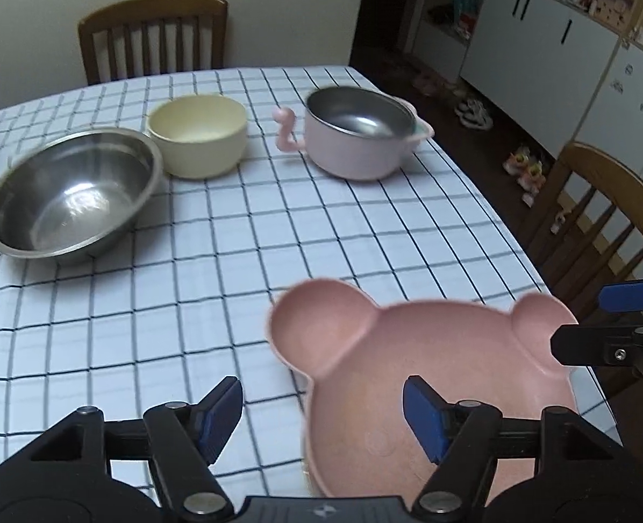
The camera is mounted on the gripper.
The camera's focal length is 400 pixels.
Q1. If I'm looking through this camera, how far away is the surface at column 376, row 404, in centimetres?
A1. 25.6

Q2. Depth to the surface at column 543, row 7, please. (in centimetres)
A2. 163.6

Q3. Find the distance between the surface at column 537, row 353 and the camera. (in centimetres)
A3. 27.6

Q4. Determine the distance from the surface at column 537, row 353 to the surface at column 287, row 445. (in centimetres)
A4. 20.1

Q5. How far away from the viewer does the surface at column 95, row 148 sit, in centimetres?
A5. 38.2

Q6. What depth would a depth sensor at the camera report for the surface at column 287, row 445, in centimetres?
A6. 25.2

